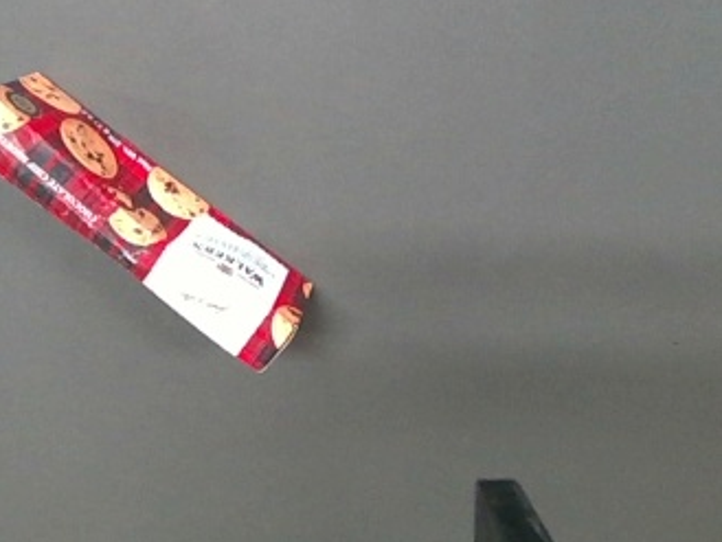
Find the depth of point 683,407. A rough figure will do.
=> 63 cm
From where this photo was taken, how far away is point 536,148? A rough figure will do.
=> 57 cm
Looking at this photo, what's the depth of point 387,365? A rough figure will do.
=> 61 cm
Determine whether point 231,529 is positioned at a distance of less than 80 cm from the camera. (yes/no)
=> yes
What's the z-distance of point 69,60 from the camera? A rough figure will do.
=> 52 cm
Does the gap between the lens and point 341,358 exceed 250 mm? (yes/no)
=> yes
